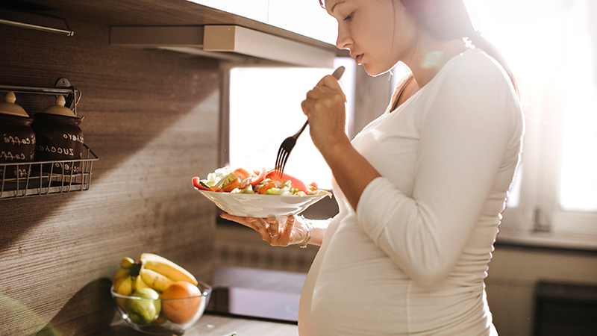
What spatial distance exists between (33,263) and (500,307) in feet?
6.31

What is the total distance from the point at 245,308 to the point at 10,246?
637 mm

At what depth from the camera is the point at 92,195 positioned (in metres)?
1.12

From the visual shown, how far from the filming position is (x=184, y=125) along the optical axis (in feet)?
4.72

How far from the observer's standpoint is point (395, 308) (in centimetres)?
69

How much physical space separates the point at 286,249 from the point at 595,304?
136cm

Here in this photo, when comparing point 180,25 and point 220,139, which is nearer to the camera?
point 180,25

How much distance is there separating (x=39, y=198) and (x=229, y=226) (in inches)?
64.2

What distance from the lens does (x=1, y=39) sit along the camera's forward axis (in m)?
0.86

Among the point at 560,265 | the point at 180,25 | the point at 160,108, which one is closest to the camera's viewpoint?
the point at 180,25

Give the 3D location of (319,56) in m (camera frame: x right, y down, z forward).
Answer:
(0.06, -0.30, 1.33)

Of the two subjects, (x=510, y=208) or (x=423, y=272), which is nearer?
(x=423, y=272)

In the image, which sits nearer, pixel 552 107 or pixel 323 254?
pixel 323 254

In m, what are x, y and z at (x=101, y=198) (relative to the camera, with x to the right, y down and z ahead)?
(-0.46, 0.07, 1.15)

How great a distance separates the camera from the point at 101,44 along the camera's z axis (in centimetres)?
109

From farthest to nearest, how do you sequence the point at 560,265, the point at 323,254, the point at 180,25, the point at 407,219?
1. the point at 560,265
2. the point at 180,25
3. the point at 323,254
4. the point at 407,219

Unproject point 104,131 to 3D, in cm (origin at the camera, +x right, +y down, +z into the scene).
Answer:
(-45, -8, 112)

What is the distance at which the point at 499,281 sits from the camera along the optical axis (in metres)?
2.19

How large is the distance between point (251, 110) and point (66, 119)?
60.5 inches

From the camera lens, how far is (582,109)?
88.2 inches

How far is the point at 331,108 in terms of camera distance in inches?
27.8

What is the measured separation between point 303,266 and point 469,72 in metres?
1.96

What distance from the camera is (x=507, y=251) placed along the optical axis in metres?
2.19
